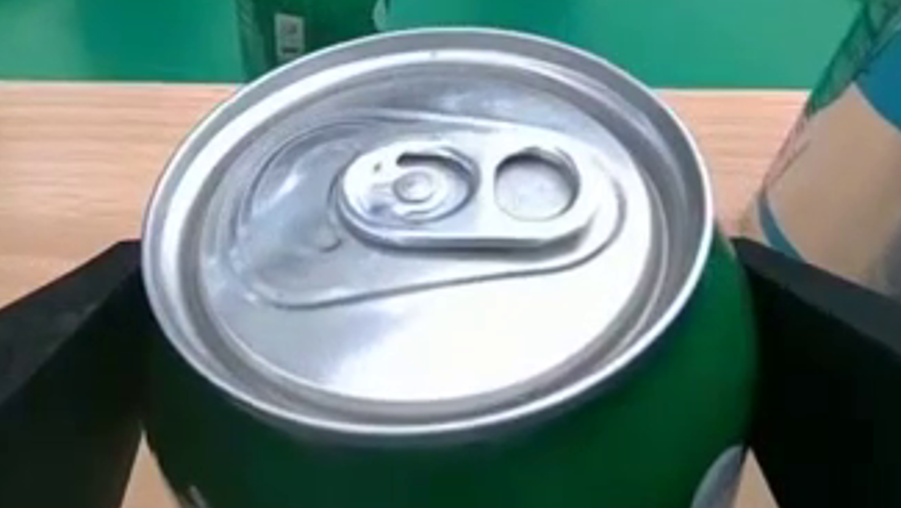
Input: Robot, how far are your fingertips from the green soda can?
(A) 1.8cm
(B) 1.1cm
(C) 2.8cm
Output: (C) 2.8cm
